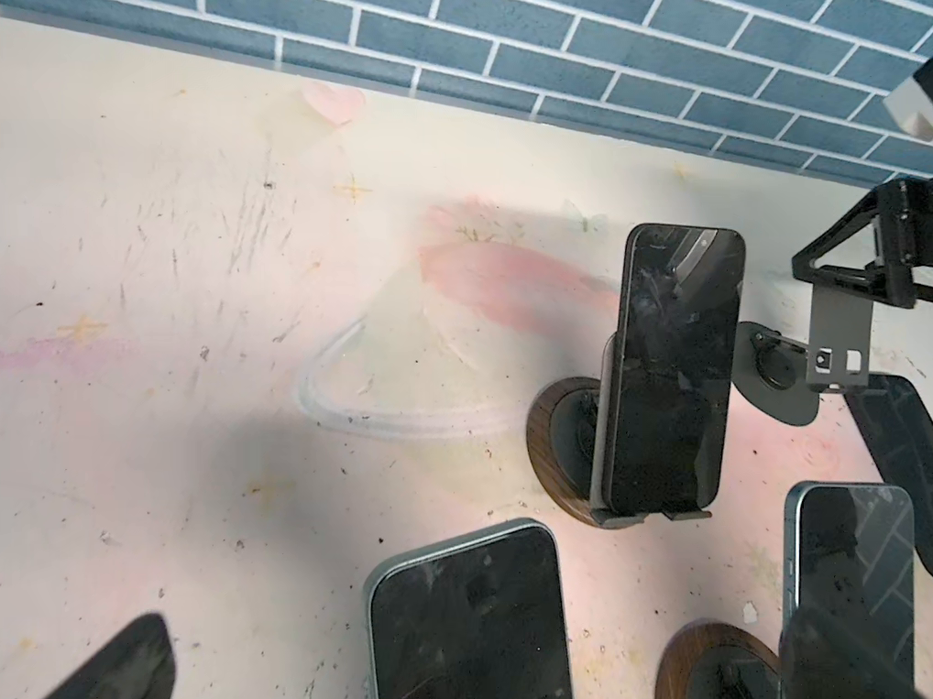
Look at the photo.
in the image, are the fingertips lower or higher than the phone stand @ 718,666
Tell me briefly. In the image, the fingertips appear higher than the phone stand @ 718,666.
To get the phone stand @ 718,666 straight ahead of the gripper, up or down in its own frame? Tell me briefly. The gripper should go down.
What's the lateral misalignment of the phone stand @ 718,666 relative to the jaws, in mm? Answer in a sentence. The left/right gap between the gripper fingers and the phone stand @ 718,666 measures 138 mm to the right.
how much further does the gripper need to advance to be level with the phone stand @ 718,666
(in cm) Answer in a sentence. The approach-axis offset between the TCP and the phone stand @ 718,666 is 15.1 cm.
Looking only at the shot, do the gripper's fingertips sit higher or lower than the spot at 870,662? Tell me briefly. In the shot, the gripper's fingertips appear higher than the spot at 870,662.
